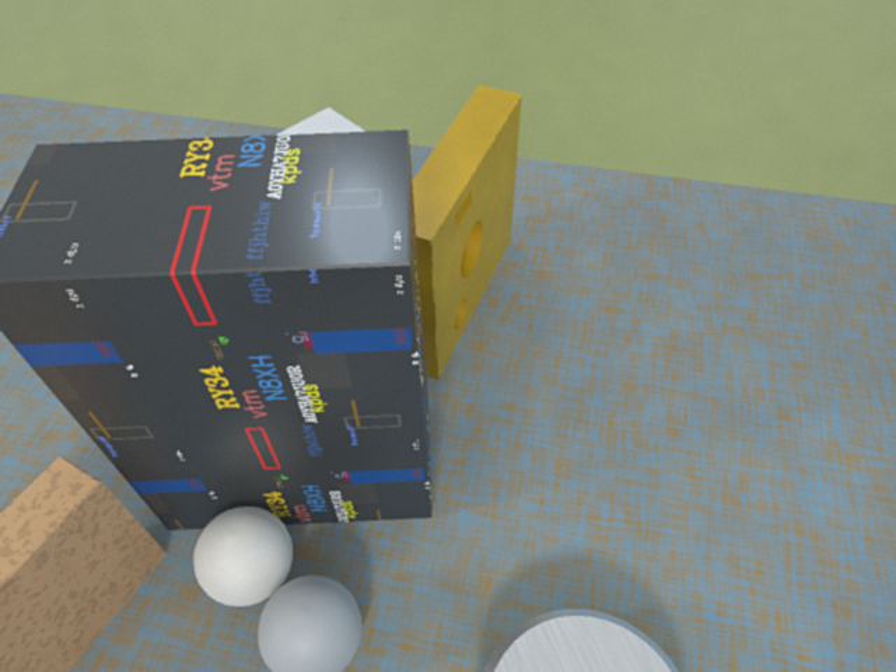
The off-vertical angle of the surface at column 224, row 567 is 55°.
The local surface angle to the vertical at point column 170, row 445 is 0°.
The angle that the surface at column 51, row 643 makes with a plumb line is 0°.
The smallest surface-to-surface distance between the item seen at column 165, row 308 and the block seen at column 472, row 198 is 0.02 metres.
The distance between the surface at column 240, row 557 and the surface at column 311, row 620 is 0.04 metres.
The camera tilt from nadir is 38°.
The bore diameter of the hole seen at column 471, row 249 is 0.03 metres.
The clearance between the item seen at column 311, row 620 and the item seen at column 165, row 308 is 0.03 metres.
